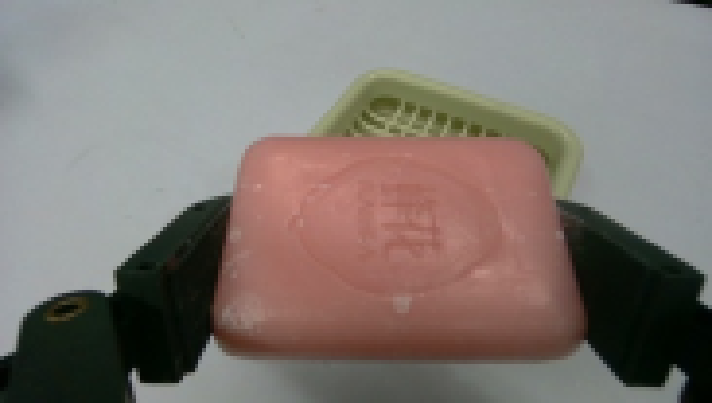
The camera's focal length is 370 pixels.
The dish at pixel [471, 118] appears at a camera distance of 7.7in.
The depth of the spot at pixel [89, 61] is 11.6in.
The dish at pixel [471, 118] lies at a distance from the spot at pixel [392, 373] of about 5.3in.
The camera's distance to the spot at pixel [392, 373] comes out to 5.9in.
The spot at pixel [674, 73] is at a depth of 9.3in.
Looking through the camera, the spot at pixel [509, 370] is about 5.8in away.
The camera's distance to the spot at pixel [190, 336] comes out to 2.8in.
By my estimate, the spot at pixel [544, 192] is 3.3in from the camera.
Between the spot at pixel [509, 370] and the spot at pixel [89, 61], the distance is 14.4in.
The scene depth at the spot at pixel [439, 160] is 3.4in.
